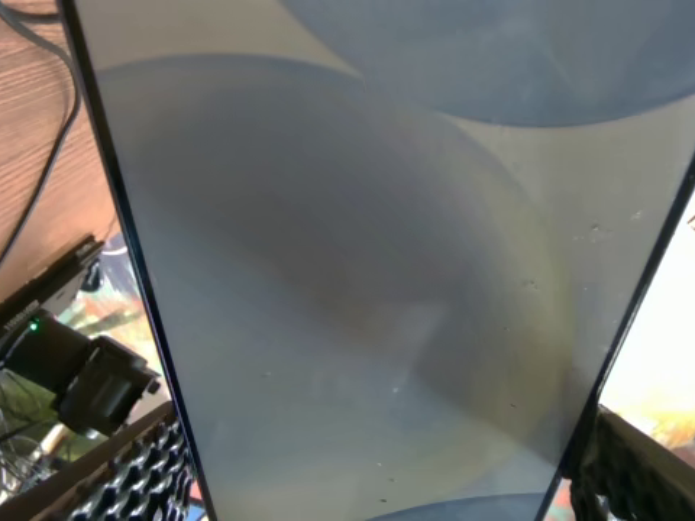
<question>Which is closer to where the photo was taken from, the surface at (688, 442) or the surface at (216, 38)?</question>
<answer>the surface at (216, 38)</answer>
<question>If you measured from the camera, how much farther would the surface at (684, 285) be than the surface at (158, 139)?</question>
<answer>984 mm</answer>
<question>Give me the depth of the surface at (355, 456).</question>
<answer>88 mm</answer>
